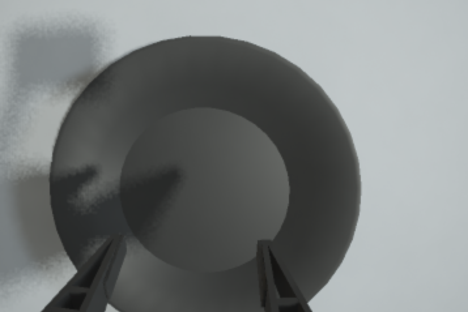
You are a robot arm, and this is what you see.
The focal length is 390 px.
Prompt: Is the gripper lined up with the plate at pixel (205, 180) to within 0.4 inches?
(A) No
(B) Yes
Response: A

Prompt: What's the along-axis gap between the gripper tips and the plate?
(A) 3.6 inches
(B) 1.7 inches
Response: A

